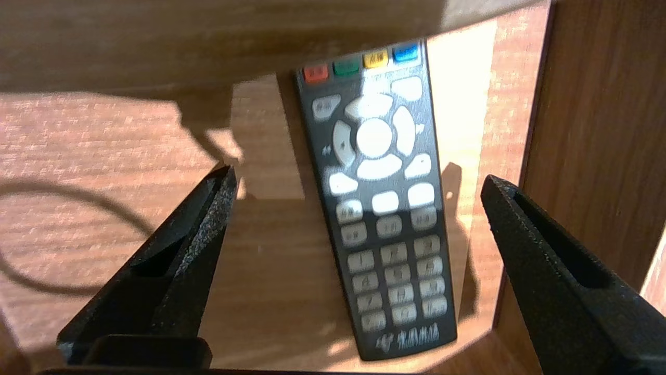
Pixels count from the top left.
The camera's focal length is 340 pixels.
In the real world, how wide is the drawer remote? Say it as you would aloud. Two inches
Depth estimate for the drawer remote, please. Say it as you would aloud. Six inches
